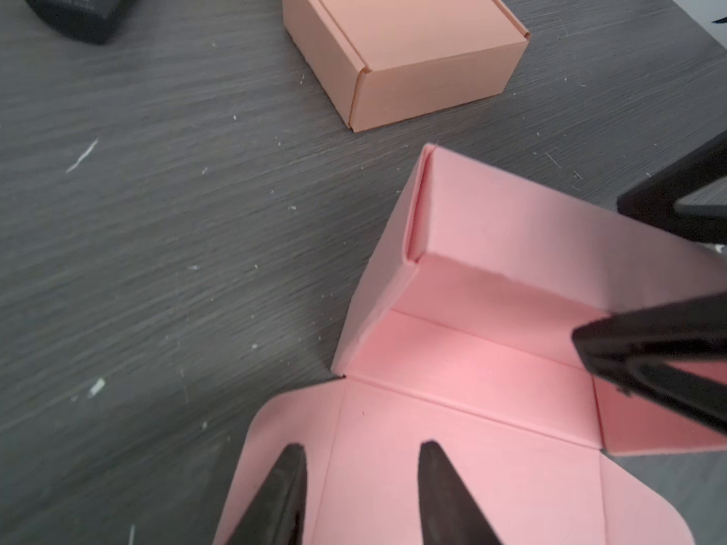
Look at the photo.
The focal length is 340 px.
1. Pulling the pink paper box at (498,264) to centre it in the picture: is the leading edge its left or right side?
Left
2. With pixel columns counted from the left edge, is the centre column minus the pink paper box at (498,264)'s column positive or negative?
Negative
